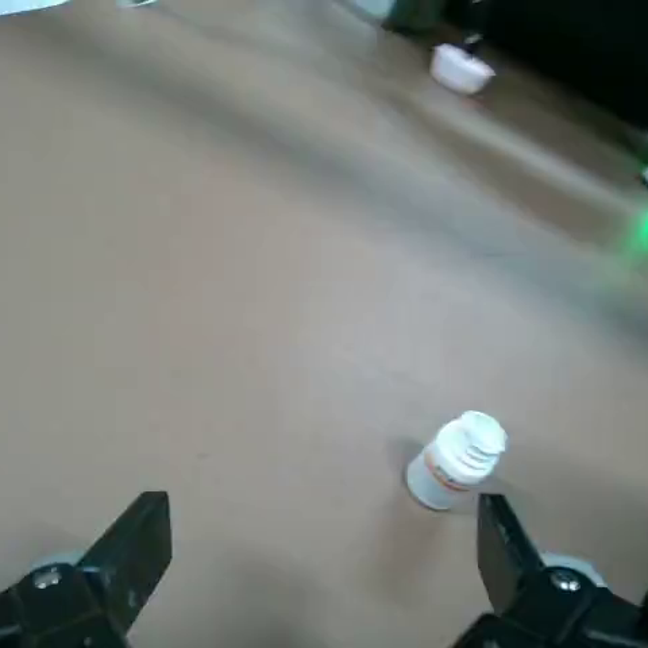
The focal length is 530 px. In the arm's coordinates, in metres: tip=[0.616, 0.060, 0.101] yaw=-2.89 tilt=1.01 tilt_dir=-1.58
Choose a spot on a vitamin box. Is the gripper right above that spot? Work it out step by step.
Vitamin box: at (458, 461)
Spot straight below the gripper: (248, 612)
Error right in the picture: about 0.088 m
Error up in the picture: about 0.073 m
Picture right, in the arm's axes = (cos(yaw), sin(yaw)) = (cos(-2.89), sin(-2.89)) = (-0.969, -0.249)
Picture up, in the arm's axes = (-sin(yaw), cos(yaw)) = (0.249, -0.969)
Move = error right * picture right + error up * picture up = 0.088 * (-0.969, -0.249) + 0.073 * (0.249, -0.969) = (-0.067, -0.093) m
Goal = tip + move = (0.616, 0.060) + (-0.067, -0.093) = (0.549, -0.033) m
Length of the move = sqrt((-0.067)^2 + (-0.093)^2) = 0.115 m
Lined up (within 0.02 m)? 0.115 >= 0.02, so no
